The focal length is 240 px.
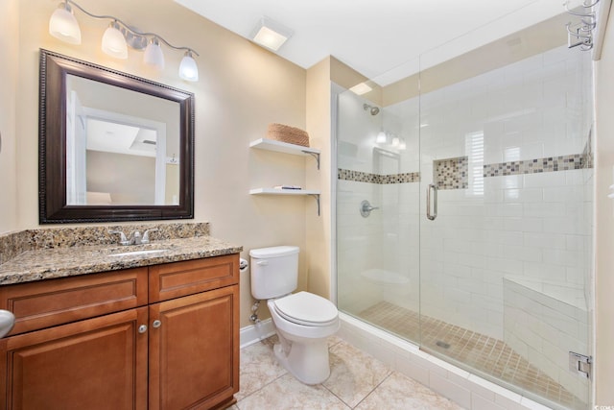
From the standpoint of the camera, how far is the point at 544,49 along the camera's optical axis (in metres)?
1.69

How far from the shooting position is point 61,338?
0.85 metres

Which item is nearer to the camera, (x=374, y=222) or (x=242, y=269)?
(x=242, y=269)

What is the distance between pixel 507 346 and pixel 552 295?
1.52 feet

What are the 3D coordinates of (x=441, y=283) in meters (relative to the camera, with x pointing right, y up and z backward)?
(1.22, -0.71, -2.15)

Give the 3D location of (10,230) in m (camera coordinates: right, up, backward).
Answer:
(-1.31, -0.11, -1.06)

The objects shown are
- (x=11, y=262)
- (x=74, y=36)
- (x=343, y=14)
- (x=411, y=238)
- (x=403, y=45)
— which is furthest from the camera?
(x=411, y=238)

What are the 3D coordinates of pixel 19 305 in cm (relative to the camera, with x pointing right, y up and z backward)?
(-94, -33, -78)

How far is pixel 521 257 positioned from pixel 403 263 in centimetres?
88

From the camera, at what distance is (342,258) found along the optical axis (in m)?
2.22

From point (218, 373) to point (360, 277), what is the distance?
1.49 m

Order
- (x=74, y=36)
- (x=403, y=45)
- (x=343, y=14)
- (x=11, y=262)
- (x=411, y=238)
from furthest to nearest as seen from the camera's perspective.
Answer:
(x=411, y=238), (x=403, y=45), (x=343, y=14), (x=74, y=36), (x=11, y=262)

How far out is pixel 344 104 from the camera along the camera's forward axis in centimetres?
226

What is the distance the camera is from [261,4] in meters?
1.59

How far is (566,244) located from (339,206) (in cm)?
159

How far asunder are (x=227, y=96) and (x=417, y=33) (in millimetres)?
1534

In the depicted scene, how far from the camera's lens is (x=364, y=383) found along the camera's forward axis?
4.90 feet

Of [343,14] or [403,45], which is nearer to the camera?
[343,14]

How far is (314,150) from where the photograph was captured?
2.10 metres

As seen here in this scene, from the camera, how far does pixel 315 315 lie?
1475 mm

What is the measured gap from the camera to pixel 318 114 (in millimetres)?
2211

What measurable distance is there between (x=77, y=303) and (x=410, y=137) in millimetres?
2638

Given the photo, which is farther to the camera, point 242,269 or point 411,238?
point 411,238
